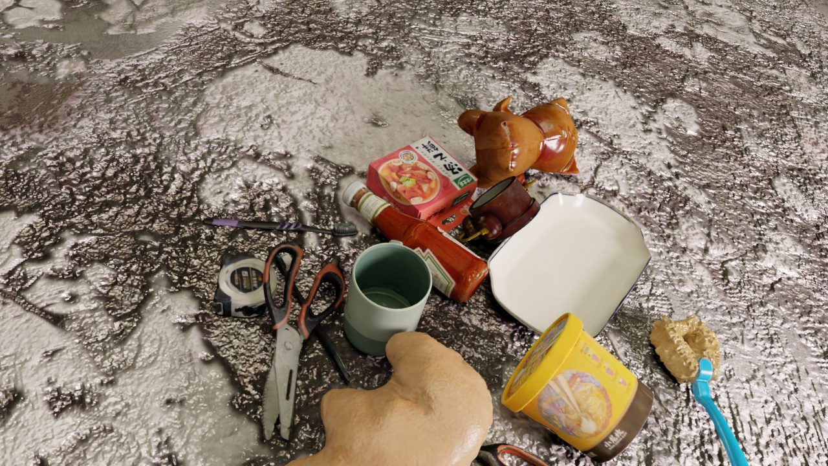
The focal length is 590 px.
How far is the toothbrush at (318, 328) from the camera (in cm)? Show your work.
Opposite edges: (277, 255), (347, 384)
Physical span across the line of sight ≈ 16.4 cm
Span in pixels = √((347 - 277)² + (384 - 255)²) = 147 px
Distance from the camera = focal length × physical span / span in pixels = 590 × 16.4 / 147 = 65.8 cm
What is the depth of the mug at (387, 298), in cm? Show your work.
Opposite edges: (383, 242), (383, 355)
Physical span across the line of sight ≈ 12.2 cm
Span in pixels = 355 - 242 = 113 px
Distance from the camera = focal length × physical span / span in pixels = 590 × 12.2 / 113 = 63.7 cm
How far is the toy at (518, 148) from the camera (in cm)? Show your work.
Opposite edges: (458, 126), (575, 126)
Physical span across the line of sight ≈ 17.0 cm
Span in pixels = 575 - 458 = 117 px
Distance from the camera = focal length × physical span / span in pixels = 590 × 17.0 / 117 = 85.7 cm
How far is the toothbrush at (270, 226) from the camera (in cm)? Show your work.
Opposite edges: (203, 223), (356, 228)
Physical span across the line of sight ≈ 18.9 cm
Span in pixels = √((356 - 203)² + (228 - 223)²) = 153 px
Distance from the camera = focal length × physical span / span in pixels = 590 × 18.9 / 153 = 72.9 cm
